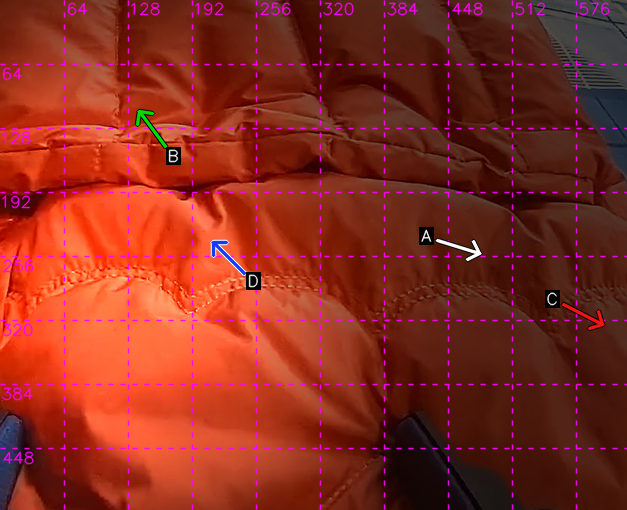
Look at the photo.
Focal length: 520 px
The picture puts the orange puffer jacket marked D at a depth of fourteen centimetres.
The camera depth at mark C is thirteen centimetres.
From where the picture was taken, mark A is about fifteen centimetres away.
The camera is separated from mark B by seventeen centimetres.
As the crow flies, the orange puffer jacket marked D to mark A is eight centimetres.
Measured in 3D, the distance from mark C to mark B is sixteen centimetres.
